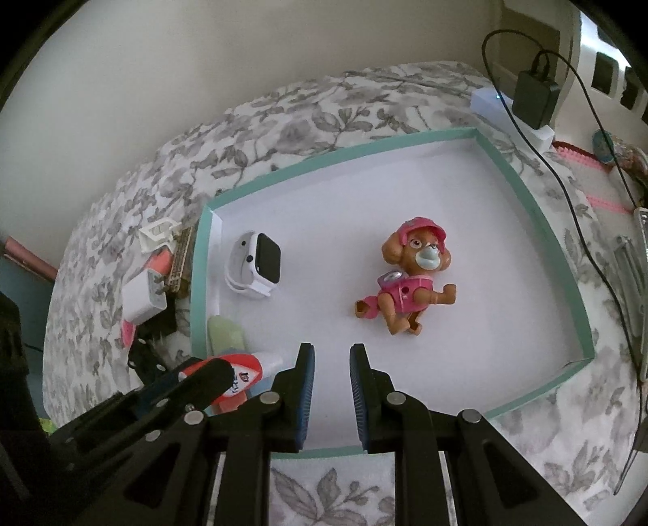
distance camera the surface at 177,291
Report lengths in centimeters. 21.9 cm.
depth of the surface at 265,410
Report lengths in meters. 0.073 m.
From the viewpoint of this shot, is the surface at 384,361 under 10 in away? Yep.
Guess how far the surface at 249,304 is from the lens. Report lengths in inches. 8.0 in.
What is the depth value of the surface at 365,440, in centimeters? 6.9 cm.
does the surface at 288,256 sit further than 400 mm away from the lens Nope.
